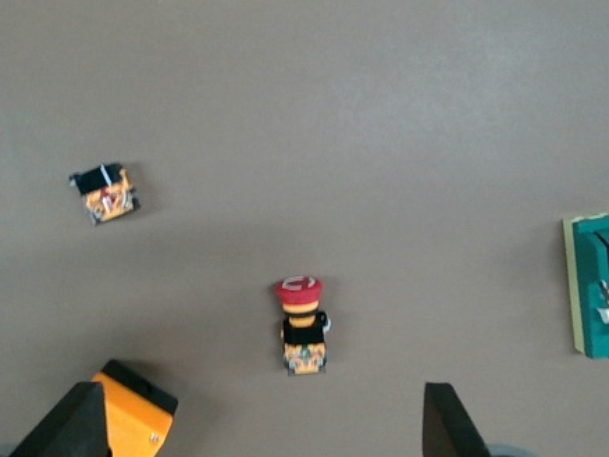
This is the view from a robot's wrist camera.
> Find the depth of the orange cube at (131, 434). Use cm. Number only.
40.5
> Find the depth of the red-capped button at (301, 325). Use cm. Number only.
43.8
> Find the depth of point (394, 349). Use cm. Number only.
47.1
> Find the depth of point (271, 121). Use cm. Number only.
44.0
> Find the depth of point (526, 239). Use cm. Number only.
46.4
> Find the depth of point (271, 241). Use cm. Number only.
45.4
> distance camera point (344, 432)
Use cm. Number only.
48.0
